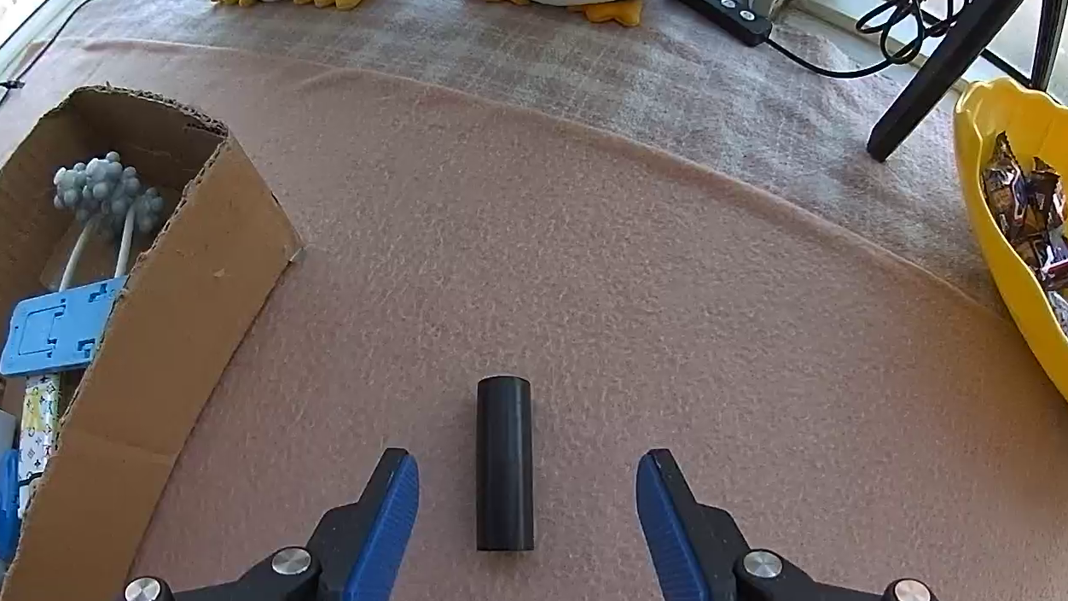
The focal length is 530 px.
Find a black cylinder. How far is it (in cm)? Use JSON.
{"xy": [504, 472], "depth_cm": 14.6}
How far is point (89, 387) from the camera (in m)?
0.109
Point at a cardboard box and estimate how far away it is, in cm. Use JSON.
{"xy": [200, 330], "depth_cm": 15.2}
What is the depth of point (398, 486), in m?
0.103
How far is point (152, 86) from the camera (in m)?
0.258
